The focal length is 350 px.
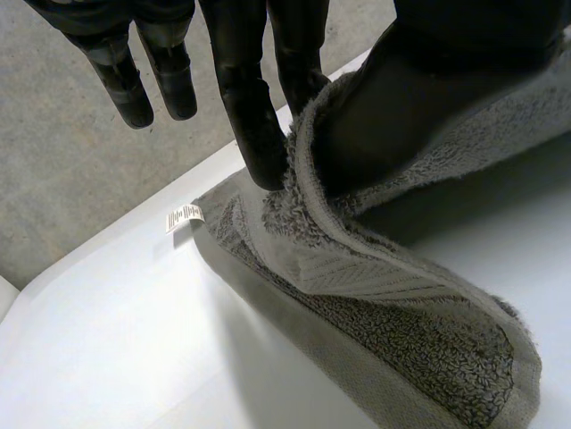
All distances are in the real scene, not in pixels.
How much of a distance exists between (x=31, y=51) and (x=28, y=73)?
34 mm

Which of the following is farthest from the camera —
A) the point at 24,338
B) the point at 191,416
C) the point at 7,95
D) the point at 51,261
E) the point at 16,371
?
the point at 51,261

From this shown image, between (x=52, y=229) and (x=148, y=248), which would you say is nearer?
(x=148, y=248)

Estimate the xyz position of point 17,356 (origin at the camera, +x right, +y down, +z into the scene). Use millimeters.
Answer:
(-298, 154, 385)

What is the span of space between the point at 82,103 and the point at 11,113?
10.5 cm

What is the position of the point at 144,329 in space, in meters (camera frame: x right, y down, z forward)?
(-0.121, 0.096, 0.298)

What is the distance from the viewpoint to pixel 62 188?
2.026ft

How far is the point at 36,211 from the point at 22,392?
1.299 ft

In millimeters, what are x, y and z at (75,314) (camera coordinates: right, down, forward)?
(-238, 109, 393)

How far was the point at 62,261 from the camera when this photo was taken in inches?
24.85

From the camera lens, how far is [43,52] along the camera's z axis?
555 millimetres

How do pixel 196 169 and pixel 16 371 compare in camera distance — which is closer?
pixel 16 371

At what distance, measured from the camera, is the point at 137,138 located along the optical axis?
2.110 feet

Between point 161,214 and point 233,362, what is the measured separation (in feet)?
1.273

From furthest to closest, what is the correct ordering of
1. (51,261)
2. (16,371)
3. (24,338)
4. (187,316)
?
(51,261)
(24,338)
(16,371)
(187,316)

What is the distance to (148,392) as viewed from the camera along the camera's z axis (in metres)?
0.234

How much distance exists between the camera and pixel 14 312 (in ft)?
1.704

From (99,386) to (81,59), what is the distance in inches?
21.16

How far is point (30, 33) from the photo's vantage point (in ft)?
1.784

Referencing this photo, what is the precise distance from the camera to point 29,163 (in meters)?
0.588

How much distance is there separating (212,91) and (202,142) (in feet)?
0.325

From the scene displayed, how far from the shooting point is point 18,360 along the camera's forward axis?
1.225 feet

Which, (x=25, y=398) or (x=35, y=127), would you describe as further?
(x=35, y=127)
